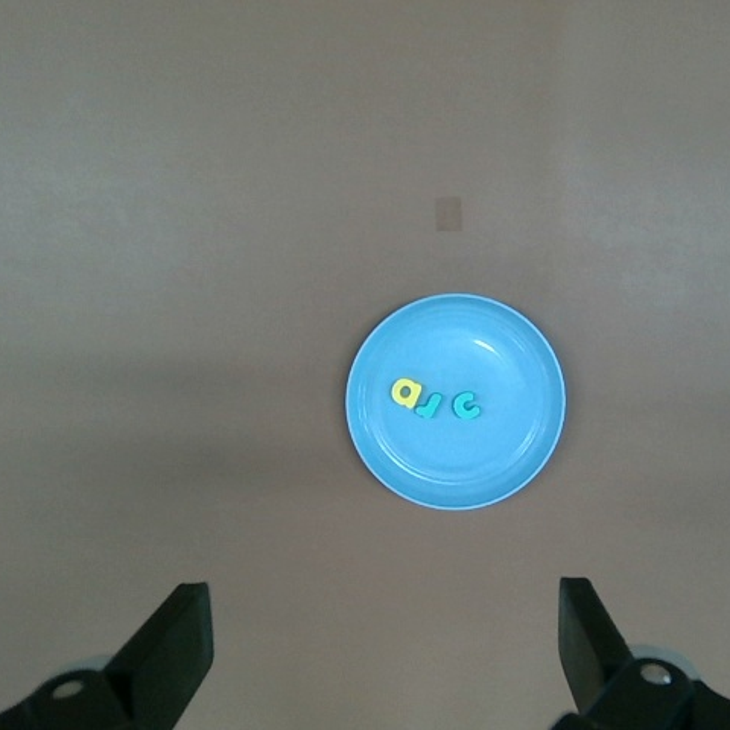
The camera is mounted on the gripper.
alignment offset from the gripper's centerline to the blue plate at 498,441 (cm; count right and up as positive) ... [7.7, -3.8]
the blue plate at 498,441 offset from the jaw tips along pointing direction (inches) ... 15.3
